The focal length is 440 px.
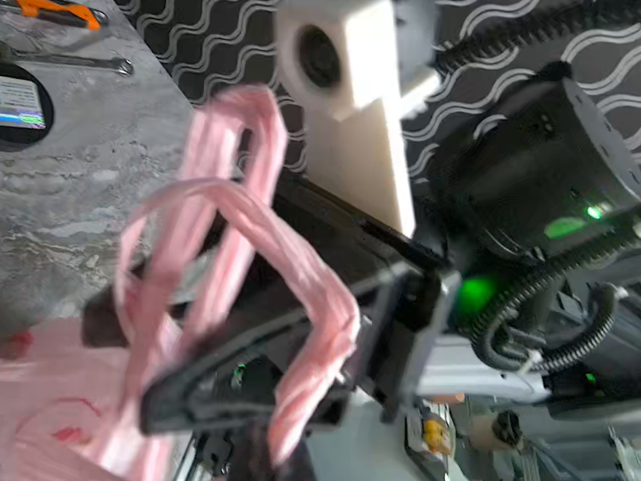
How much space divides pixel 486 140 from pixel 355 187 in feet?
0.242

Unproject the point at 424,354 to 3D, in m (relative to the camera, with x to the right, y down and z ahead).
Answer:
(0.036, 0.037, 0.167)

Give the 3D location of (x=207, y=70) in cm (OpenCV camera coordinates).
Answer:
(-17.5, -24.5, 64.0)

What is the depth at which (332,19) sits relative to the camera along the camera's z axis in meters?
0.122

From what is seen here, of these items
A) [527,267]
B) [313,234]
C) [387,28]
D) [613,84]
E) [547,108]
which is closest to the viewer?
[387,28]

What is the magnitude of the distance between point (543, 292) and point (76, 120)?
0.460m

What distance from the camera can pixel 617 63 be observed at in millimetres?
519

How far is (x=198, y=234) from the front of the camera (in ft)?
0.431

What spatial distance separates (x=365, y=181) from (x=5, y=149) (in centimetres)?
37.9

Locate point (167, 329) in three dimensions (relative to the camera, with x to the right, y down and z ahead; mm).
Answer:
(-46, 24, 128)

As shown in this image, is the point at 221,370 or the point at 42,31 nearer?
the point at 221,370

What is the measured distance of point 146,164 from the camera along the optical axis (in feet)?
1.697

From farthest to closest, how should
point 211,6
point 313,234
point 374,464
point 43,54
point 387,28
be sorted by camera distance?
point 374,464 > point 211,6 > point 43,54 > point 313,234 > point 387,28

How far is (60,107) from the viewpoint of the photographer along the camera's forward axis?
1.436 feet

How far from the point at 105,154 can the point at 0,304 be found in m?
0.189

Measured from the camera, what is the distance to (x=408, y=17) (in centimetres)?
12.8

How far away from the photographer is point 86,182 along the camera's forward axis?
44.2cm

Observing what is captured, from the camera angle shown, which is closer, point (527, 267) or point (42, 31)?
point (527, 267)

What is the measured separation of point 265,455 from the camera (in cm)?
8.0

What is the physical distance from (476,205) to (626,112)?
0.467 metres

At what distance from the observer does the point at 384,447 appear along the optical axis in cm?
77.5

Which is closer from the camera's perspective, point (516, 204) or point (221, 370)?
point (221, 370)

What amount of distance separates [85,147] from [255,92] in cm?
40.9
